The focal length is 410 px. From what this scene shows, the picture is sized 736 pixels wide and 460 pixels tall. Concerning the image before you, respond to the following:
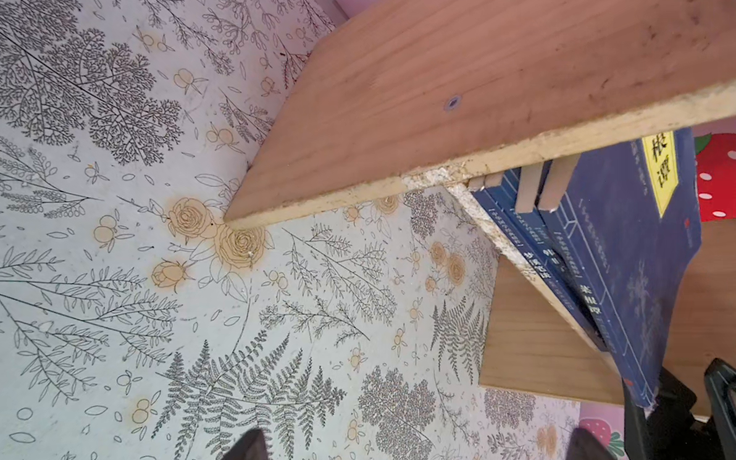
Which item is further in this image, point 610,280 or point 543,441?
point 543,441

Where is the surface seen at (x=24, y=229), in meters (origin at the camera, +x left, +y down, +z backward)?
(0.188, -0.002, -0.260)

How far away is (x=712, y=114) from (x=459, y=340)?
0.44 meters

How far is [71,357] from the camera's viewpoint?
0.882 ft

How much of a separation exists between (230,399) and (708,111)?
0.33 metres

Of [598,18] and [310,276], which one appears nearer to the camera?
[598,18]

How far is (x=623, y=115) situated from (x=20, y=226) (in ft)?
1.01

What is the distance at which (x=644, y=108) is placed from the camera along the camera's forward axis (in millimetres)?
120

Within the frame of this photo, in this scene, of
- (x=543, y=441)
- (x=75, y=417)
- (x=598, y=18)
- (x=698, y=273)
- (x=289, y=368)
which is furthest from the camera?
(x=543, y=441)

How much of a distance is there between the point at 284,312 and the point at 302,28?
0.810ft

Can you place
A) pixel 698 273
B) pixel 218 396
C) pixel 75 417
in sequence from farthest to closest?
pixel 698 273 > pixel 218 396 > pixel 75 417

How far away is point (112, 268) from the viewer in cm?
28.6

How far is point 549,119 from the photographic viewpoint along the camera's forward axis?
146mm

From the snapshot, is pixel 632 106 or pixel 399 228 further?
pixel 399 228

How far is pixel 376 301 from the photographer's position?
1.412 feet

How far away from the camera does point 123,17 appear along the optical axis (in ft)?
0.99

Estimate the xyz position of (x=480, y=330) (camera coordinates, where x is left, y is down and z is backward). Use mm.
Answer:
(-154, 126, -548)

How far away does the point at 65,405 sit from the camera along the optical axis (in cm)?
26.5

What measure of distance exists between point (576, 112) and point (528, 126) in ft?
0.06

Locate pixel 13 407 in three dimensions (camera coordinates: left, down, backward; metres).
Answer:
(0.184, 0.087, -0.251)

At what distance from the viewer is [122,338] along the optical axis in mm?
286

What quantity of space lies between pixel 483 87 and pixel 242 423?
0.923ft

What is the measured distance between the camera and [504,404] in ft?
1.87
